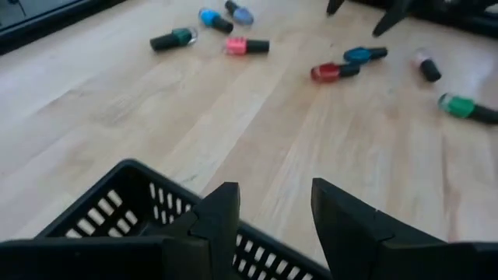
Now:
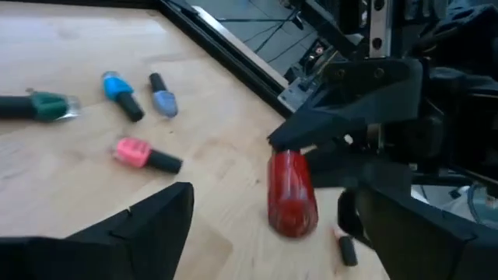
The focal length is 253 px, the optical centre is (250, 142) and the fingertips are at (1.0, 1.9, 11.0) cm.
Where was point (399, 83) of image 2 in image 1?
out of view
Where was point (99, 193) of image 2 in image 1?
[226, 71]
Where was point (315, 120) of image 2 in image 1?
out of view
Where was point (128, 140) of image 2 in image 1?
[230, 39]
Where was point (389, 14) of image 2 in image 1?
out of view
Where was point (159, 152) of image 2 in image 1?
[252, 41]
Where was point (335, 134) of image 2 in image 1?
out of view
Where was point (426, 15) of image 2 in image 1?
out of view
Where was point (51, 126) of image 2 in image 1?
[187, 48]
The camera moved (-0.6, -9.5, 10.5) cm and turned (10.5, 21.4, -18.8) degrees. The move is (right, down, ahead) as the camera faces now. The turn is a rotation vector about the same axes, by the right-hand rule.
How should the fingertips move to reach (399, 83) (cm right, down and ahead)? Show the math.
Match in image 1: out of view, so can't triangulate
Estimated depth ≈ 12.1 cm
Right of the camera = (x - centre x) · depth / focal length = (399 - 250) · 12.1 / 253 = 7.1 cm
Down from the camera = (y - centre y) · depth / focal length = (83 - 142) · 12.1 / 253 = -2.8 cm
Offset = (right, down, depth) - fingertips = (7.1, -2.8, 12.1) - (1.0, 1.9, 11.0) = (6.1, -4.7, 1.1) cm
Between the fingers? no
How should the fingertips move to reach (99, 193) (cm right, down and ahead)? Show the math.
Match in image 1: (226, 71)
Lens distortion: small
Corrected for the turn = (226, 71) rotated by (-10.5, -21.4, 18.8) degrees = (146, 94)
Parallax in y = 94 - 193 = -99 px
Pixels from centre = 94 - 142 = -48 px
Depth = (focal length · move down - pixels from centre · move ahead) / parallax = (253 · (-9.5) - (-48) · 10.5) / (-99) = (-2403.5 - (-504)) / (-99) = -1899.5 / (-99) = 19.2 cm
Right of the camera = (x - centre x) · depth / focal length = (99 - 250) · 19.2 / 253 = -11.5 cm
Down from the camera = (y - centre y) · depth / focal length = (193 - 142) · 19.2 / 253 = 3.9 cm
Offset = (right, down, depth) - fingertips = (-11.5, 3.9, 19.2) - (1.0, 1.9, 11.0) = (-12.5, 2.0, 8.2) cm
Between the fingers? no
